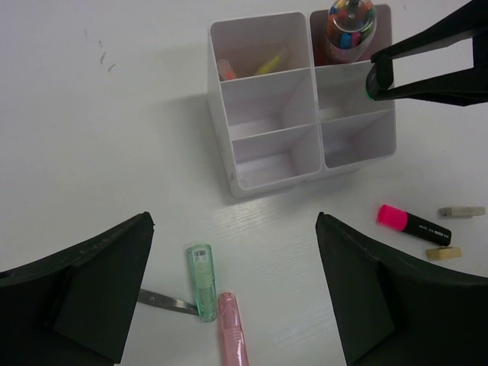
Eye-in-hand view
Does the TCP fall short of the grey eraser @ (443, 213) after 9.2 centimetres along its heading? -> Yes.
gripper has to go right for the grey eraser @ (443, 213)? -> Yes.
